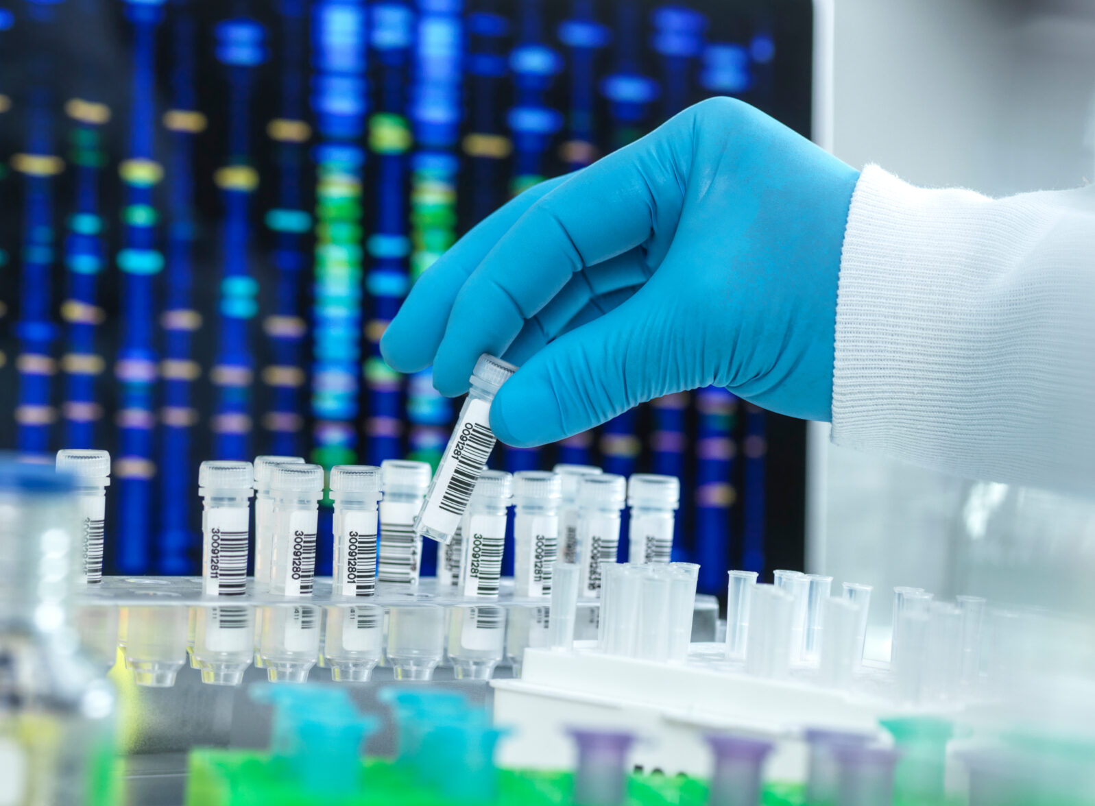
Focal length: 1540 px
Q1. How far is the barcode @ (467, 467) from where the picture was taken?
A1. 397 mm or so.

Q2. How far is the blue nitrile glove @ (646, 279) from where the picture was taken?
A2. 446 mm or so.

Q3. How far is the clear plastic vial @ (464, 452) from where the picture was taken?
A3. 397 mm or so.

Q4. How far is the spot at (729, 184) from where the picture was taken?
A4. 412 mm or so.

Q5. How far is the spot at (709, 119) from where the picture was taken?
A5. 420 mm or so.

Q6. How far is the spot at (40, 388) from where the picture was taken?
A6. 530 mm or so.

